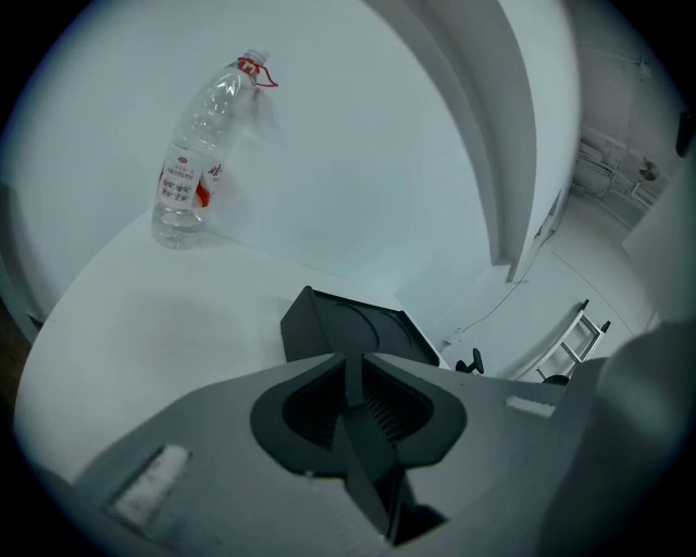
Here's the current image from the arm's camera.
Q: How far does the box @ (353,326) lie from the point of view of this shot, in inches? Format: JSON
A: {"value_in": 7.9}
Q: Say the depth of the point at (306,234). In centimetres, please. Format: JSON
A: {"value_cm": 33.7}
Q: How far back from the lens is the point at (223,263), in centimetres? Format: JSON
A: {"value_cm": 22.1}
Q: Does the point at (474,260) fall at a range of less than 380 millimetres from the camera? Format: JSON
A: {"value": false}
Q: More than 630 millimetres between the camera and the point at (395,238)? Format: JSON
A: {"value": false}
